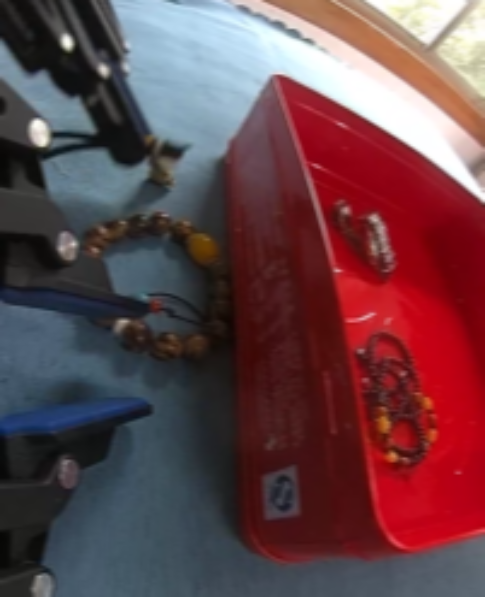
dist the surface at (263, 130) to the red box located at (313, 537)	184 mm
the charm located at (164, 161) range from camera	171 mm
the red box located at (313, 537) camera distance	86 mm
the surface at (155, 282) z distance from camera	165 mm
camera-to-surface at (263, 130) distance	188 mm
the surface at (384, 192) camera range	290 mm
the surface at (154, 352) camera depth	143 mm
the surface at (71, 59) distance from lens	106 mm
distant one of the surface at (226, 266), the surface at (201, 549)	The surface at (226, 266)
